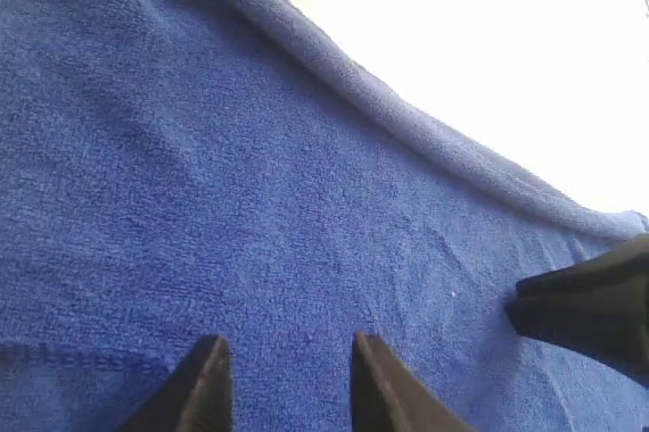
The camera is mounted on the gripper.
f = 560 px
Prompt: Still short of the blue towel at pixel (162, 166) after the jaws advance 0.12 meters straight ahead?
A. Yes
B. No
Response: B

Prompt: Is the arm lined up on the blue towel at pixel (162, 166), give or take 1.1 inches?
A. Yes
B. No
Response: B

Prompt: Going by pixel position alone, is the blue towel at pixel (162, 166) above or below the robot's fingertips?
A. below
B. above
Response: B

